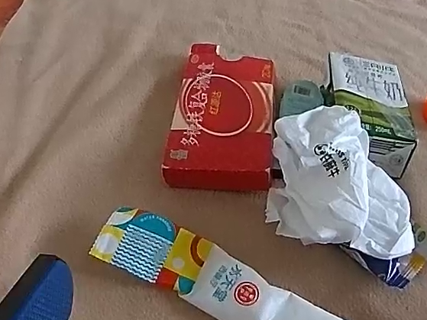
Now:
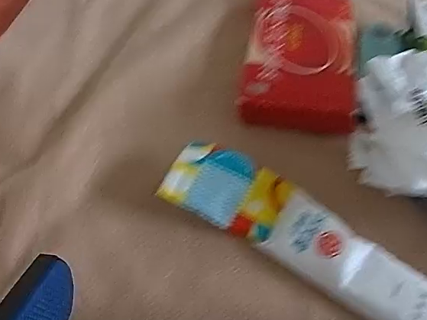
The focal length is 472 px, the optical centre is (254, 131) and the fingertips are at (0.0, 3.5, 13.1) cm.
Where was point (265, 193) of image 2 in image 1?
[185, 250]
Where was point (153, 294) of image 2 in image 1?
out of view
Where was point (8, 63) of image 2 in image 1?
out of view
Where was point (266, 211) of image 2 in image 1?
[188, 267]
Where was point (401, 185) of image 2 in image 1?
[310, 235]
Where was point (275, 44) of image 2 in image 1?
[197, 111]
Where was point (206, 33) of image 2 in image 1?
[137, 103]
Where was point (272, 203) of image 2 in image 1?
[193, 259]
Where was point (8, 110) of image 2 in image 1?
out of view
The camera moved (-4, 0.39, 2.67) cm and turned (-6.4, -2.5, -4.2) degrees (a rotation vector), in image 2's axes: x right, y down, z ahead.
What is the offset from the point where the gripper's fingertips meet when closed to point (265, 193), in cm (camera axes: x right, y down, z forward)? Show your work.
In image 1: (185, 250)
Lens distortion: small
Corrected for the turn = (185, 250) rotated by (6.4, 2.5, 4.2) degrees = (201, 190)
Parallax in x = 201 - 265 = -64 px
Pixels from centre = 201 - 254 = -53 px
Depth = (focal length * move right - pixels from centre * move ahead) / parallax = (472 * (-4) - (-53) * 2.67) / (-64) = (-1888 - (-141.51)) / (-64) = -1746.49 / (-64) = 27.3 cm
Right of the camera = (x - centre x) * depth / focal length = (265 - 254) * 27.3 / 472 = 0.6 cm
Down from the camera = (y - centre y) * depth / focal length = (193 - 131) * 27.3 / 472 = 3.6 cm
Offset = (right, down, depth) - fingertips = (0.6, 3.6, 27.3) - (0.0, 3.5, 13.1) = (0.6, 0.1, 14.2) cm
If I closed now, would that point be between the fingertips? no
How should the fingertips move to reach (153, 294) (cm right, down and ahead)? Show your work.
In image 1: out of view, so can't triangulate
Depth ≈ 24.0 cm
Right of the camera ≈ -5.5 cm
Down from the camera ≈ 8.8 cm
Offset = (right, down, depth) - fingertips = (-5.5, 8.8, 24.0) - (0.0, 3.5, 13.1) = (-5.5, 5.3, 10.9) cm
If I closed now, would that point be between the fingertips? no
